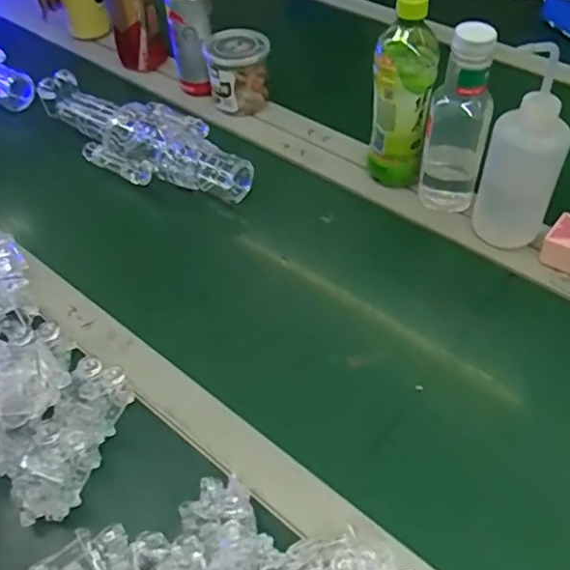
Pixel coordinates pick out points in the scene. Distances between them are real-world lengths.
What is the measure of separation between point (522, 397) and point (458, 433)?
9.8 cm

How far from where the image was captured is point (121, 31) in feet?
2.715

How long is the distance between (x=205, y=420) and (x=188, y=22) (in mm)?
504

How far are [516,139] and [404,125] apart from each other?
12.6 cm

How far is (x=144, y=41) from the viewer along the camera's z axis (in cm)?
86.3

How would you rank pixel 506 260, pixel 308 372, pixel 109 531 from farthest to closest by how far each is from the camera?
pixel 506 260
pixel 308 372
pixel 109 531

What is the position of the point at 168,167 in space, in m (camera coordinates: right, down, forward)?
(-0.134, -0.136, 0.697)

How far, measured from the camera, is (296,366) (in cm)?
57.0

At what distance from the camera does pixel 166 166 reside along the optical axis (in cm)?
69.8

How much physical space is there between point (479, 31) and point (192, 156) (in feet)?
1.100

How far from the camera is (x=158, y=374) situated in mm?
555

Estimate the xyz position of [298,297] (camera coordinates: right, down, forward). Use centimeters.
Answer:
(1.3, 1.1, 57.5)

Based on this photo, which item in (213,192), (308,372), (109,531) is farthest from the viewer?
(213,192)

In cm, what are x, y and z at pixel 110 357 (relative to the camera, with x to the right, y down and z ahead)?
(-15.7, 6.5, 56.1)

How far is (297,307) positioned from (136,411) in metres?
0.168

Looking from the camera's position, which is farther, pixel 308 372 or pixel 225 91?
pixel 225 91

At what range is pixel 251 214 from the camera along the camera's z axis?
0.728 meters

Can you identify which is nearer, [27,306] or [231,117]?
[27,306]

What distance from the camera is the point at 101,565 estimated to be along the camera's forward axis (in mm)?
425

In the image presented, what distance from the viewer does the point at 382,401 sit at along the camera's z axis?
540 millimetres

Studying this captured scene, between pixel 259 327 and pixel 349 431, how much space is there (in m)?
0.129

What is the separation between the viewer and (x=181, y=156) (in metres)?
0.687
